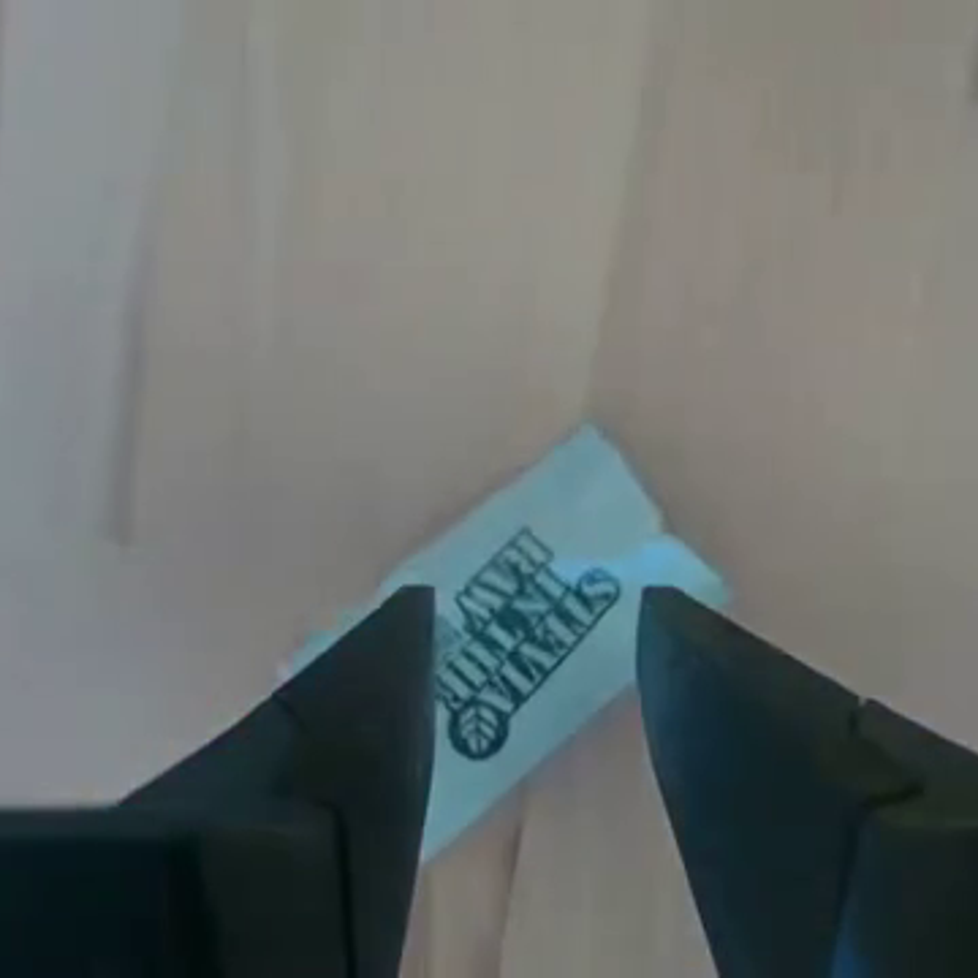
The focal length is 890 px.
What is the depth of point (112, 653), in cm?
13.8
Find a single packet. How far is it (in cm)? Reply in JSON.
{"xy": [522, 647], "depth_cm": 12.7}
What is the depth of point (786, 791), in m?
0.073
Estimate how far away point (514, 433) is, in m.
0.132
